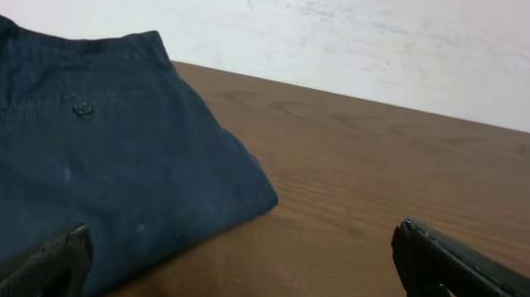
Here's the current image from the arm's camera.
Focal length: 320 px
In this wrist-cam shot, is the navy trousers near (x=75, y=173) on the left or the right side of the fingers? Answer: Left.
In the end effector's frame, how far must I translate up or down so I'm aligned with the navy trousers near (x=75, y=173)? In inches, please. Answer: Down: 2.2 in.
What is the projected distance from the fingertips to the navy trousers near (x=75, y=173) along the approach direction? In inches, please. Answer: 4.4 in.
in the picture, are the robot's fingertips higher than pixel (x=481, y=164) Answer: No.
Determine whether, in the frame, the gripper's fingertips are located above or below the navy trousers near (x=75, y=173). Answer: Below.
